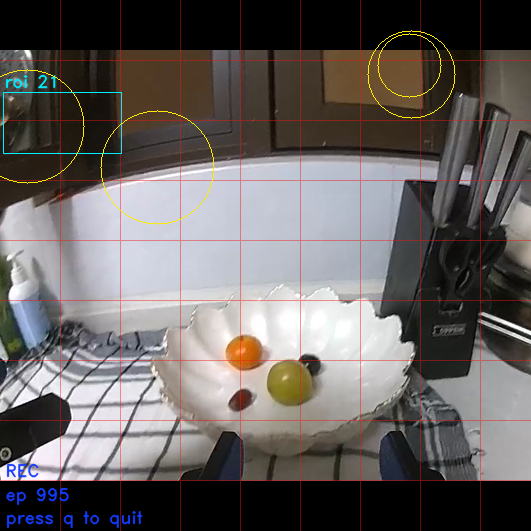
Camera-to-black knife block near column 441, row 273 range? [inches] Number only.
13.0
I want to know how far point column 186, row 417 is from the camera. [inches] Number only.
10.8
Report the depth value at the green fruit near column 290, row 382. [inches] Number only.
13.2
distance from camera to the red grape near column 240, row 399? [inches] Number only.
13.7
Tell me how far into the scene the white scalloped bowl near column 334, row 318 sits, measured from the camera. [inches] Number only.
17.8
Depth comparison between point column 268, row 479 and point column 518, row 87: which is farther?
point column 518, row 87
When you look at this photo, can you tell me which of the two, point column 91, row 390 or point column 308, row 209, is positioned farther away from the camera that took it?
point column 308, row 209
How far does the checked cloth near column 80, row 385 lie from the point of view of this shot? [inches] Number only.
16.7
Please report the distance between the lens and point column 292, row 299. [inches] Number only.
19.0
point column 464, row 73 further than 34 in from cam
no
